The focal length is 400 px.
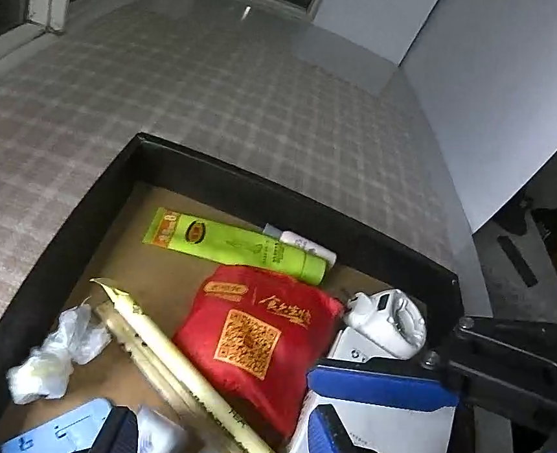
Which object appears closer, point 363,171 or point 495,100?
point 363,171

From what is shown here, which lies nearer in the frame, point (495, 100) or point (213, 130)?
point (213, 130)

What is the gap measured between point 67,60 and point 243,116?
278 mm

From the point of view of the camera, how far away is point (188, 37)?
0.694 metres

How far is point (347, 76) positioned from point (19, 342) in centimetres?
84.8

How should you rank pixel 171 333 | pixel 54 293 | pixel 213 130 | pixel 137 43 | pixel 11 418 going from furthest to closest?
pixel 137 43
pixel 213 130
pixel 171 333
pixel 54 293
pixel 11 418

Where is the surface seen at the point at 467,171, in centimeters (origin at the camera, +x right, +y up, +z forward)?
(35.4, 11.7, 68.7)

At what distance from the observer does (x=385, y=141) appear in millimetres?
679

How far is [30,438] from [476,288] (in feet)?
1.745

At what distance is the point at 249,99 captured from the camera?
0.583 metres

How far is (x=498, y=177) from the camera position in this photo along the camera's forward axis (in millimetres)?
610

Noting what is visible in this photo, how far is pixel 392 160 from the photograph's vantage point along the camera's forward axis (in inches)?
25.02

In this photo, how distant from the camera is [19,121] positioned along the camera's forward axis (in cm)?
37.3

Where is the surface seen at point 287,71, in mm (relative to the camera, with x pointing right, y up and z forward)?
(24, 302, 735)

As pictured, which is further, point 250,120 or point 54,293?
point 250,120

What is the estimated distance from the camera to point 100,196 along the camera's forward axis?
285mm

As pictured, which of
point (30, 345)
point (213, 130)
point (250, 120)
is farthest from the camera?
point (250, 120)

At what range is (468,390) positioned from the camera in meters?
0.130

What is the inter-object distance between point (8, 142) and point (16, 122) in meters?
0.041

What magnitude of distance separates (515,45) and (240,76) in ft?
1.758

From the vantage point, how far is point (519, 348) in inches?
5.26

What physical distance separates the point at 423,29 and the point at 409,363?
1.222m

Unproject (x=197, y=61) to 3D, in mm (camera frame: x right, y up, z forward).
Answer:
(-124, 283, 623)
